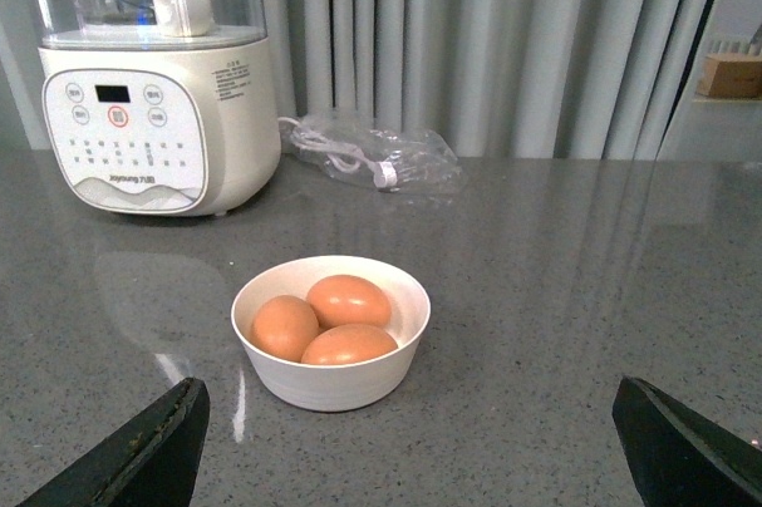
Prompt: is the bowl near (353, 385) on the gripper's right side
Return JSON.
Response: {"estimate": false}

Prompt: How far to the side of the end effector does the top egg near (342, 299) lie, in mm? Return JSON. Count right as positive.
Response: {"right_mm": -21}

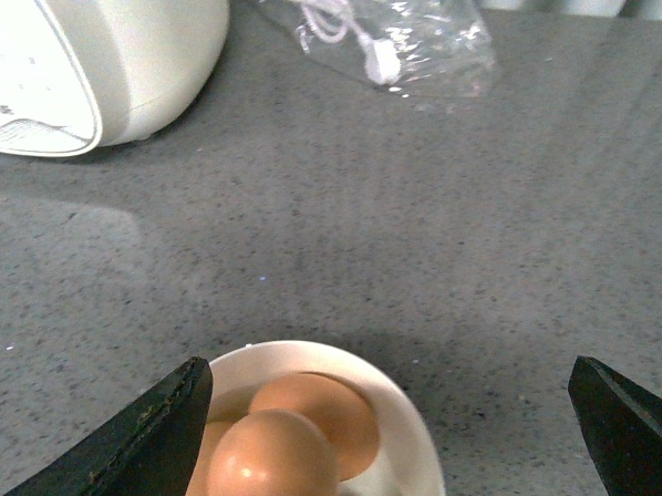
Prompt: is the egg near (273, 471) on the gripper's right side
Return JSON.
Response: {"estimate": false}

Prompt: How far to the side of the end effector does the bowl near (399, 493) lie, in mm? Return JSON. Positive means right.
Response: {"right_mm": 13}

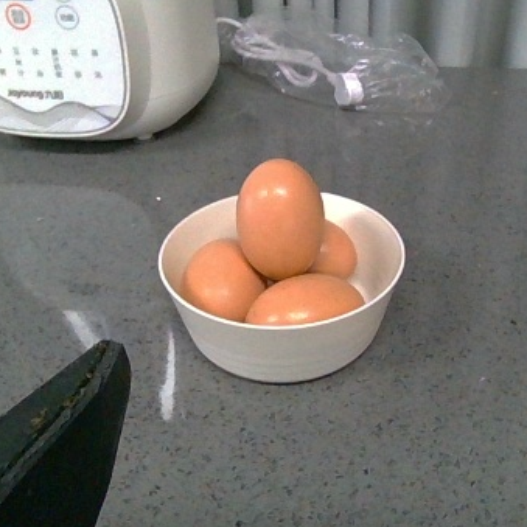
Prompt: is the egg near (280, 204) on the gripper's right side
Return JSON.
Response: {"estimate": false}

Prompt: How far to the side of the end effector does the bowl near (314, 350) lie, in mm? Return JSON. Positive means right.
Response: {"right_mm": -10}

